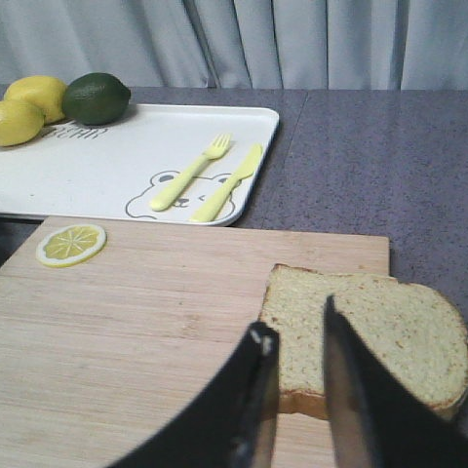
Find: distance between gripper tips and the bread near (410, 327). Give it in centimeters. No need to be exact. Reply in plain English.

The Euclidean distance from the gripper fingertips to the bread near (410, 327) is 22cm.

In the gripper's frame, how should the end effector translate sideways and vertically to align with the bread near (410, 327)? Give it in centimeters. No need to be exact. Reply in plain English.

Aligning the claw with the bread near (410, 327) in the gripper frame takes 8cm right and 11cm down.

